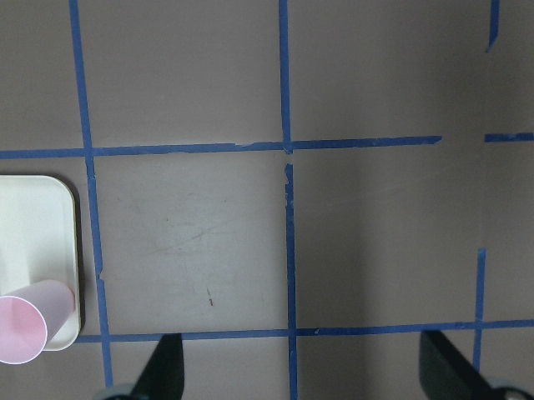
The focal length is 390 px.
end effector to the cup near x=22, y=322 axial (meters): 0.289
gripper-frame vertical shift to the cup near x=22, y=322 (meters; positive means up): -0.122
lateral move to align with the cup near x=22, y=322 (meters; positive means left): 0.311
